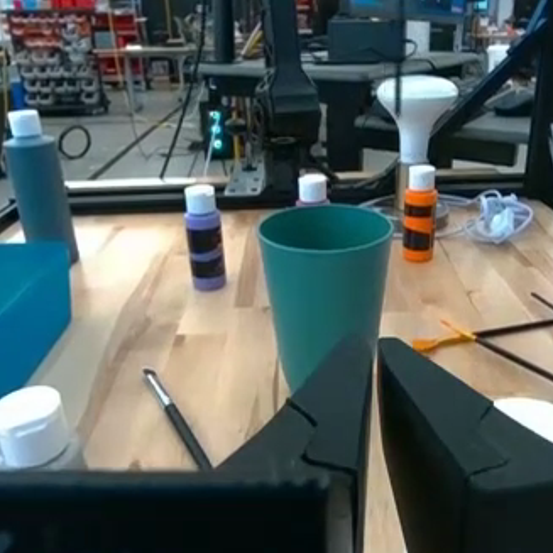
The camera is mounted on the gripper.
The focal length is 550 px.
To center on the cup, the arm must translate left.
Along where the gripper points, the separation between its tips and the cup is two hundred one millimetres.
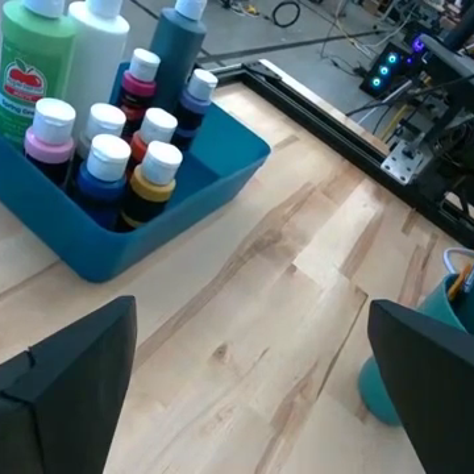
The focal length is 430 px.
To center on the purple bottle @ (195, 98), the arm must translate left.
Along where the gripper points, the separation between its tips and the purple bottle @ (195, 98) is three hundred seventy-six millimetres.
